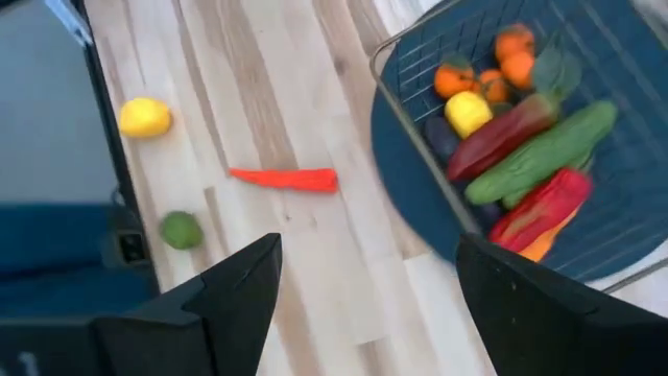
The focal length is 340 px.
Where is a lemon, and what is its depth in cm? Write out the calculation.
Location: (468, 111)
Edge pixels: (450, 124), (483, 99)
Span in the image = √((483 − 450)² + (124 − 99)²) = 41 px
Actual span ≈ 4.3 cm
Distance from the camera = focal length × actual span ÷ span in the image = 340 × 4.3 ÷ 41 = 35.7 cm
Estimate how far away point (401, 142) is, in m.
0.42
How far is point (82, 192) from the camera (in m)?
0.48
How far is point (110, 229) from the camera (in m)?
0.43
